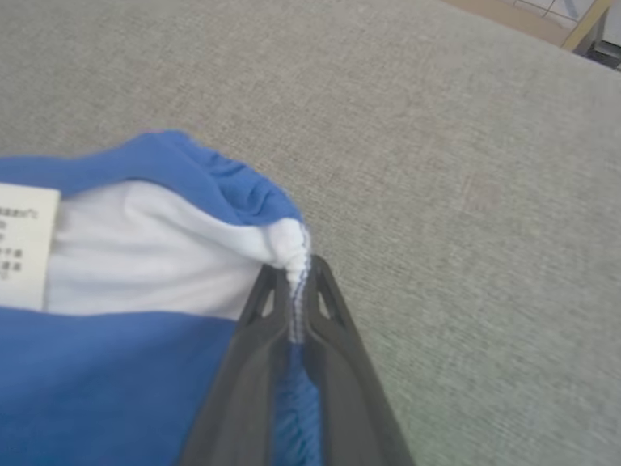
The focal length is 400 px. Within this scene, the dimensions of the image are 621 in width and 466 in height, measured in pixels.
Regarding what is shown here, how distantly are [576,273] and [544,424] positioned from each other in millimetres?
52

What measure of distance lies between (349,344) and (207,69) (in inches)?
5.43

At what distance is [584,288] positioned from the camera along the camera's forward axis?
0.14m

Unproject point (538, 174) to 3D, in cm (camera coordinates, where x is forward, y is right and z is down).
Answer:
(15.9, 8.8, -2.3)

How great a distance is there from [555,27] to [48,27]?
710 millimetres

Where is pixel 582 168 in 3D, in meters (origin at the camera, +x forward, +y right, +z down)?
(0.163, 0.107, -0.025)

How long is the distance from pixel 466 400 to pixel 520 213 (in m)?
0.07

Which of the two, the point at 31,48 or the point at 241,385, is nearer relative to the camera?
the point at 241,385

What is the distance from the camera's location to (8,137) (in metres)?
0.14

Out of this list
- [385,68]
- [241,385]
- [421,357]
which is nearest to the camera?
[241,385]

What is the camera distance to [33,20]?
0.561 feet

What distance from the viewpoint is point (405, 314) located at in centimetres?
13.0

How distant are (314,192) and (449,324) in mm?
63

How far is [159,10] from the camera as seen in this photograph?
0.18 meters

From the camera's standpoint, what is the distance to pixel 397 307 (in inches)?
5.15

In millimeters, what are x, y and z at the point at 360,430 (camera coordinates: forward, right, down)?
(61, 7, 30)

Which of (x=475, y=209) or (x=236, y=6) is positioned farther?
(x=236, y=6)

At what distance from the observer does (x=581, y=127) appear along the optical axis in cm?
17.3

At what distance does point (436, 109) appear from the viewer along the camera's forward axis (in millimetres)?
169

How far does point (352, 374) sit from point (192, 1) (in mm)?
189

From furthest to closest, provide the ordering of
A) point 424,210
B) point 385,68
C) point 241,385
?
point 385,68, point 424,210, point 241,385

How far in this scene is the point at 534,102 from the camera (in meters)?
0.18

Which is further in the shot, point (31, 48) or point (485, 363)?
point (31, 48)
